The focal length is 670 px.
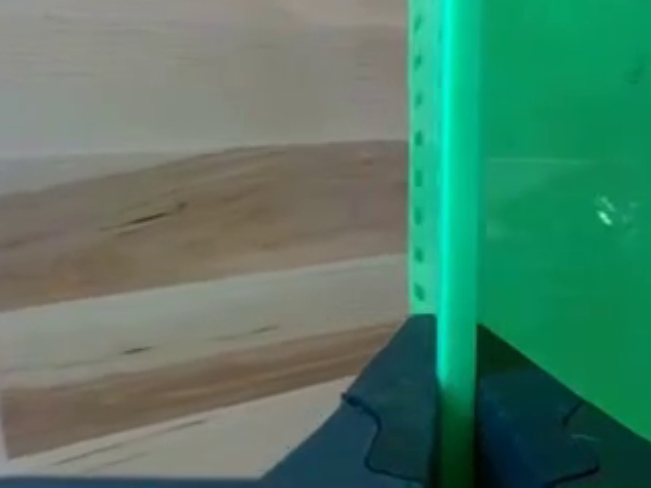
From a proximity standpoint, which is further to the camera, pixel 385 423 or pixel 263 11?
pixel 263 11

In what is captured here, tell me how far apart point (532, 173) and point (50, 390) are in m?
0.16

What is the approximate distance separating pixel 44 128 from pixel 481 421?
0.571ft

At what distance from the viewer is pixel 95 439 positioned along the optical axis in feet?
0.71

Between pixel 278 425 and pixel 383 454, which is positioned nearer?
pixel 383 454

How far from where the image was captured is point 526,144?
18.0 centimetres

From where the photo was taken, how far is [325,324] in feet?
0.81

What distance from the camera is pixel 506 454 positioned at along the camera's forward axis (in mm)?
69

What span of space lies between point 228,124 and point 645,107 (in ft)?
0.44

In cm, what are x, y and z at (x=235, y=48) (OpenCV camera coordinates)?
(-3.0, -6.7, 23.0)

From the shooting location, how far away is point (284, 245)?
0.785 ft

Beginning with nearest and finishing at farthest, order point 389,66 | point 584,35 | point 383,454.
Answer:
point 383,454 → point 584,35 → point 389,66

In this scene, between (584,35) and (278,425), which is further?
(278,425)

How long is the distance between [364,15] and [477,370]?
197mm

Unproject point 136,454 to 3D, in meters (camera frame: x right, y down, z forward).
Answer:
(-0.060, 0.067, 0.221)

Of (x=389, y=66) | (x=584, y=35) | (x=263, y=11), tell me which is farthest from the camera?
(x=389, y=66)

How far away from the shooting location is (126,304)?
21.8 centimetres

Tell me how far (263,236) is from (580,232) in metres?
0.11

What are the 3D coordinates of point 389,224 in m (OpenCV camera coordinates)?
(0.025, -0.008, 0.257)

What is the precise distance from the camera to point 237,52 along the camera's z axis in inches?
9.07

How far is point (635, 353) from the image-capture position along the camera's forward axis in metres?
0.19

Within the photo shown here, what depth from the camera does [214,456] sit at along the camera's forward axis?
231mm

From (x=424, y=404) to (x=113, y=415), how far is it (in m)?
0.17
